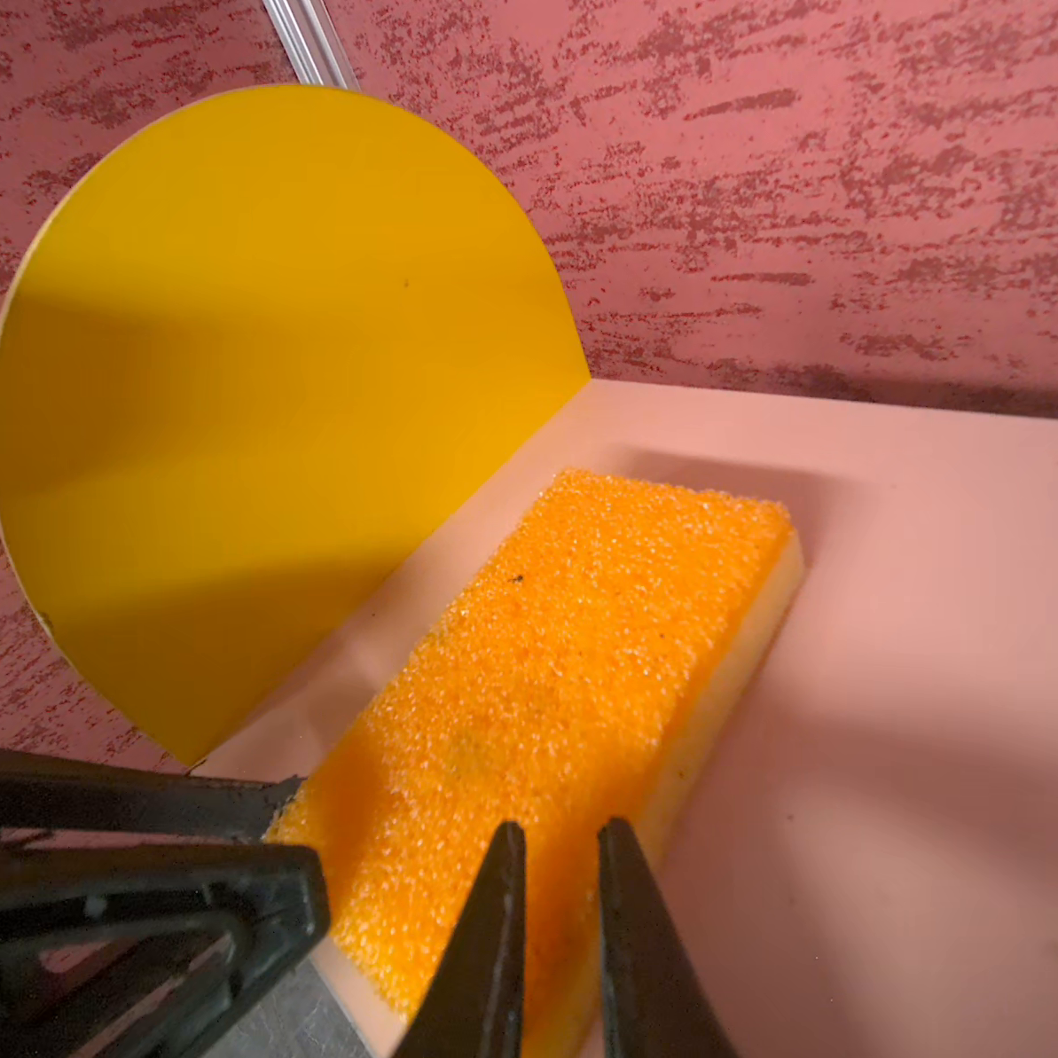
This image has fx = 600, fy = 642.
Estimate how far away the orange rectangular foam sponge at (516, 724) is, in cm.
13.0
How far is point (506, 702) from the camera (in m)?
0.125
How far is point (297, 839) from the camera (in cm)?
11.9
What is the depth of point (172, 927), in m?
0.090
